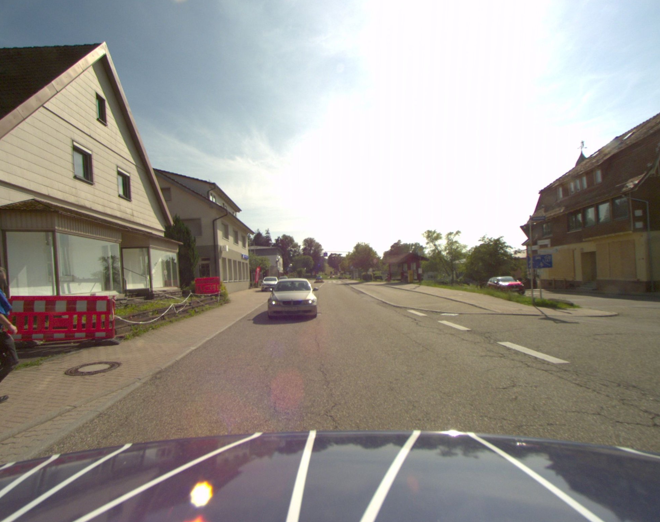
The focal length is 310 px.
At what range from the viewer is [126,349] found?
6.81 m

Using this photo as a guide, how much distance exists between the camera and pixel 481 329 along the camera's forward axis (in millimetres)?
9136

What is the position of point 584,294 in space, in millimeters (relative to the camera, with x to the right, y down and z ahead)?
(19926, 2715, 25368)

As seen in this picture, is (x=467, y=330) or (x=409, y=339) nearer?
(x=409, y=339)

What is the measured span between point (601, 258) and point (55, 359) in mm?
32625

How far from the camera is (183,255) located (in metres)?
18.5

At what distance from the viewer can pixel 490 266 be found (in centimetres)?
4619

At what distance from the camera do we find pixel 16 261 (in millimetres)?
7861

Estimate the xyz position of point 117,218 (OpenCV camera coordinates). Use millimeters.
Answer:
(-8958, -1764, 12503)

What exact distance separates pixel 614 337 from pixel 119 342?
12.3 m

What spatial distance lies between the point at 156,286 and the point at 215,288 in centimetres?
363

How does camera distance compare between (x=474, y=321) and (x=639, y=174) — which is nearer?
(x=474, y=321)

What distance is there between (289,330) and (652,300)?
72.5 feet

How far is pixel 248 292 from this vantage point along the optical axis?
28.9 m

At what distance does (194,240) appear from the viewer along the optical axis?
2306 centimetres

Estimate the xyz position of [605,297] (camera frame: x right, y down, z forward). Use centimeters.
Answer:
(1881, 259, 2222)

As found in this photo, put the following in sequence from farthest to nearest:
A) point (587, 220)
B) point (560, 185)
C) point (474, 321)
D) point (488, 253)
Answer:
point (488, 253)
point (560, 185)
point (587, 220)
point (474, 321)

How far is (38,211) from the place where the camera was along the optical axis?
317 inches

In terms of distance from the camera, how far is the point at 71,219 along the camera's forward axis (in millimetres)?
8523

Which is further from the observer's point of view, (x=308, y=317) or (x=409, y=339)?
(x=308, y=317)

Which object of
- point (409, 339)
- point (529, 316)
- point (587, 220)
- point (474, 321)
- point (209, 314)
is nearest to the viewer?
point (409, 339)

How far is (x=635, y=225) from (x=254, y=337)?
25.5m

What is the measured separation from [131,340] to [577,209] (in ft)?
104
